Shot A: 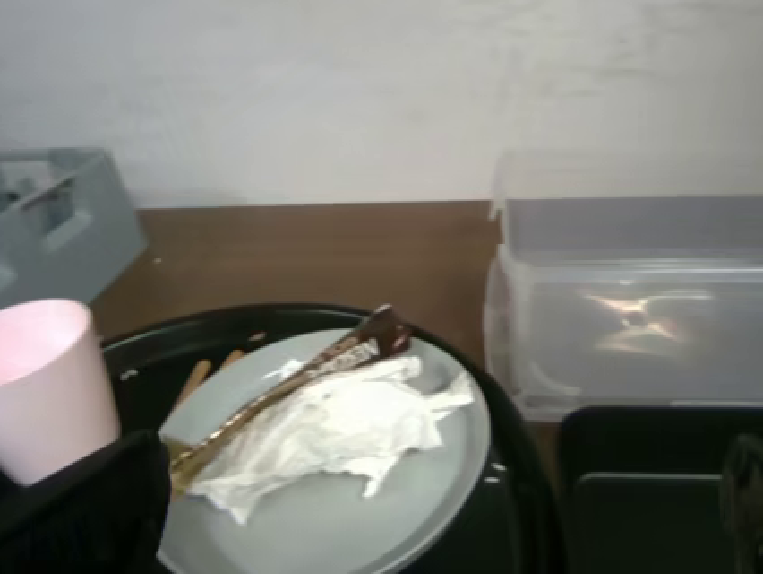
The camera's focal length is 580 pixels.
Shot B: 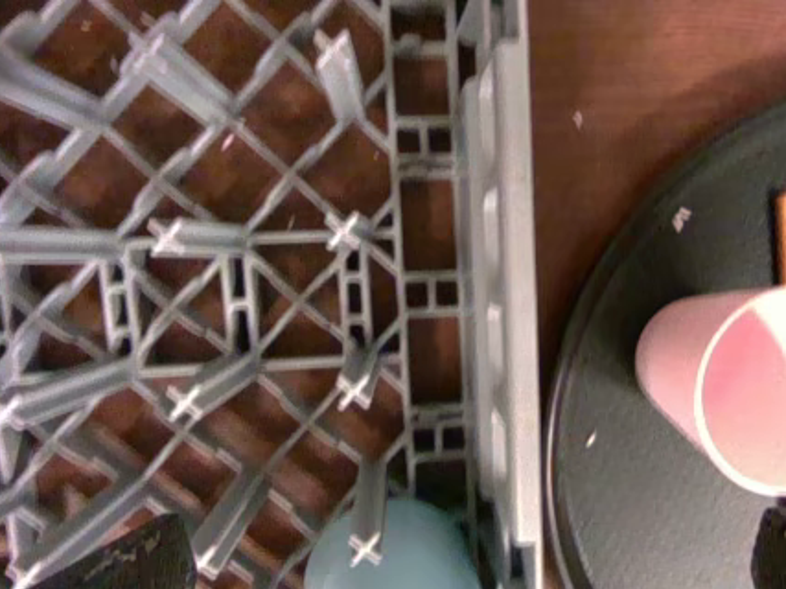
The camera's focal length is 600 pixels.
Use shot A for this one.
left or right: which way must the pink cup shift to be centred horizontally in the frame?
right

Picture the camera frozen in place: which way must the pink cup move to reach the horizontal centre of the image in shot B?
left

